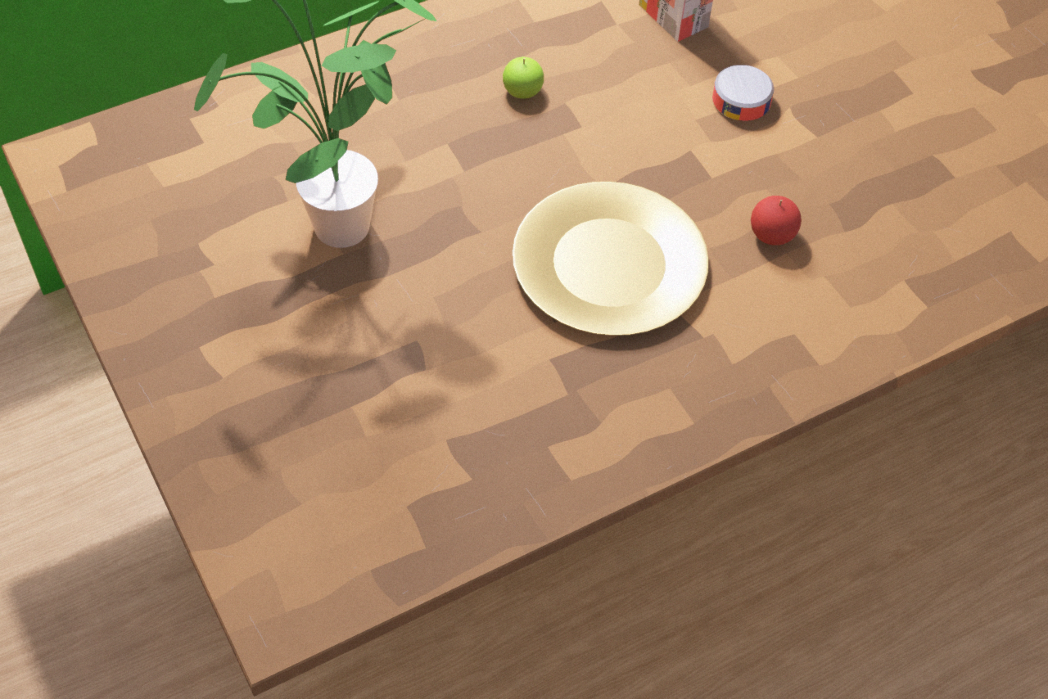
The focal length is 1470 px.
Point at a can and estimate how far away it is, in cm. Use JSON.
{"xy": [743, 92], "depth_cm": 209.0}
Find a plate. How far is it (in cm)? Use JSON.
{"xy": [610, 258], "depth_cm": 194.9}
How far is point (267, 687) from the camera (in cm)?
161.8
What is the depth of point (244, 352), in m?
1.85
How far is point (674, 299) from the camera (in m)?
1.90
